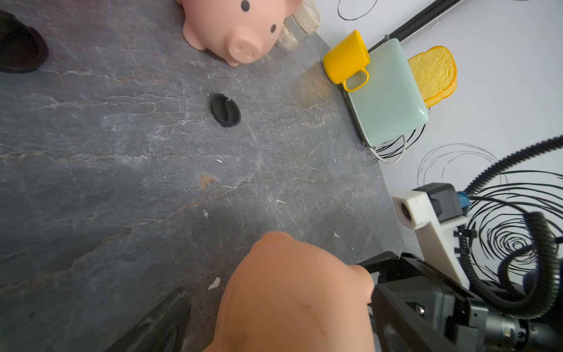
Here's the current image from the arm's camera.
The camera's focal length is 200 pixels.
Aligning the TCP with the pale pink piggy bank requires a shift to the left.
In the gripper's frame, the pale pink piggy bank sits relative to its pointing line, up or down, at 12 centimeters up.
